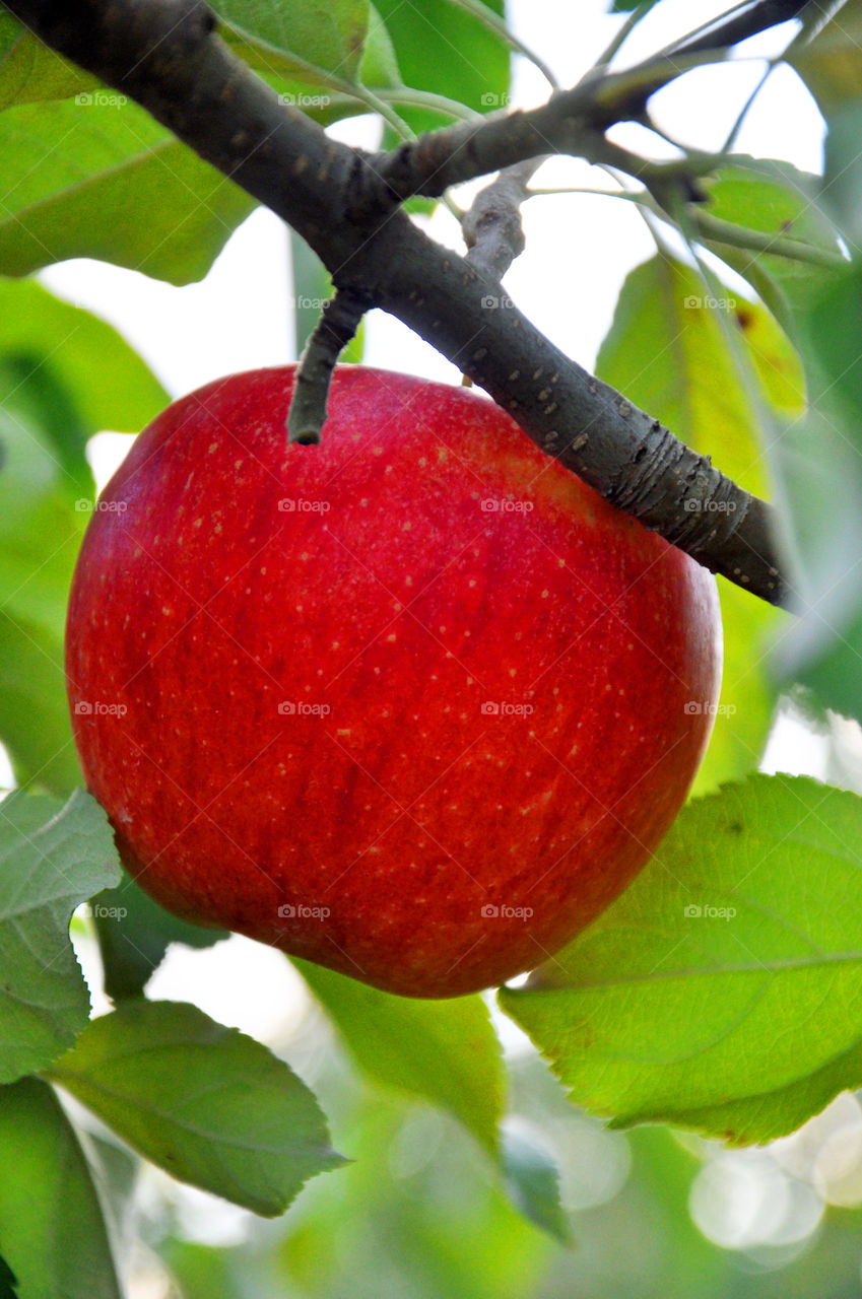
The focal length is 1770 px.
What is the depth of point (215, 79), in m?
0.164
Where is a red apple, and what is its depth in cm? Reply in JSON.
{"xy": [384, 678], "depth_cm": 19.6}
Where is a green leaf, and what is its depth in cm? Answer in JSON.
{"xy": [722, 429], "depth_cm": 27.2}
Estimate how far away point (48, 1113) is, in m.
0.212
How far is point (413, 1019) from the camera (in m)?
0.238
